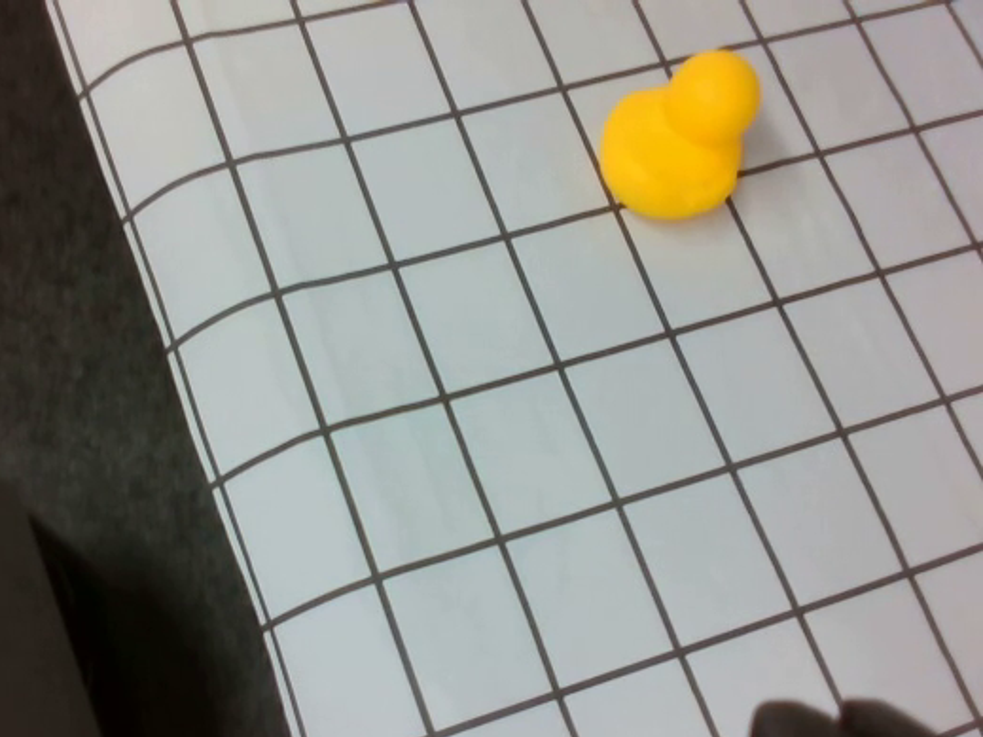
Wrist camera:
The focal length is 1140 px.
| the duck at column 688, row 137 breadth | 2 inches |
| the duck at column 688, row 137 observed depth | 15 inches |
